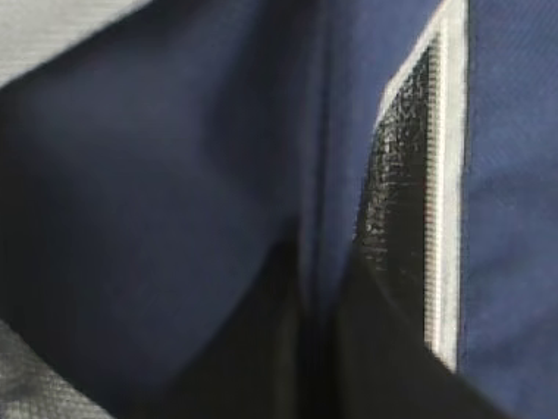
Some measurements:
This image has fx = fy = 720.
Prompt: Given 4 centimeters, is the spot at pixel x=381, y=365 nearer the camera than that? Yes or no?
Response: No.

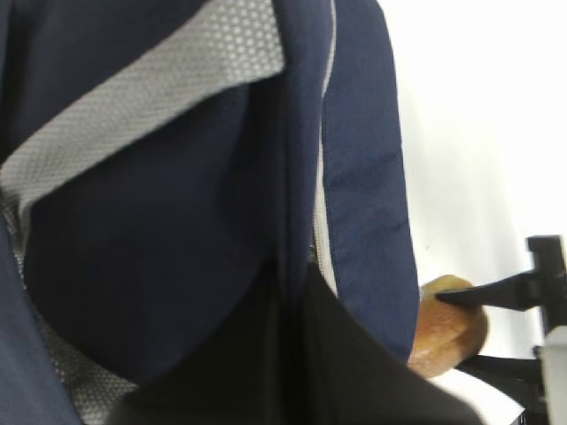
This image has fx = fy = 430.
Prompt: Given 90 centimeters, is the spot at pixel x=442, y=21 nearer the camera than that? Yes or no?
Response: Yes.

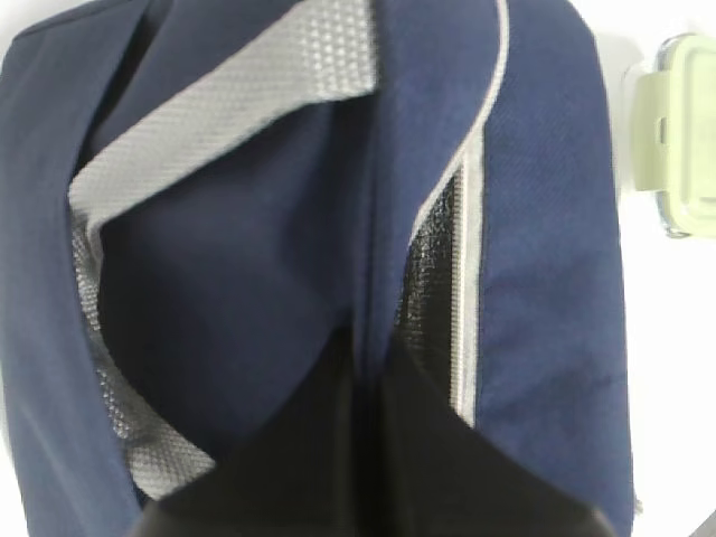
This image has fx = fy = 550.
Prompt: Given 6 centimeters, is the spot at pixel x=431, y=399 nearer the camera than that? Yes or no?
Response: No.

